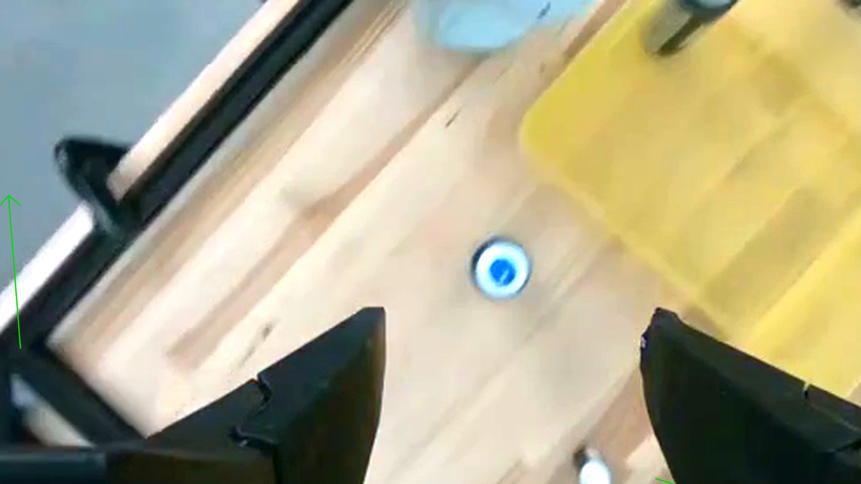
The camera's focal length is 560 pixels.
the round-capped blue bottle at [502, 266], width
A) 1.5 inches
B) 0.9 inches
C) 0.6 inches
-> A) 1.5 inches
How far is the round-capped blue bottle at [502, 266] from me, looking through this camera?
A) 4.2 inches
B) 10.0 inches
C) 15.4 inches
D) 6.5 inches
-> C) 15.4 inches
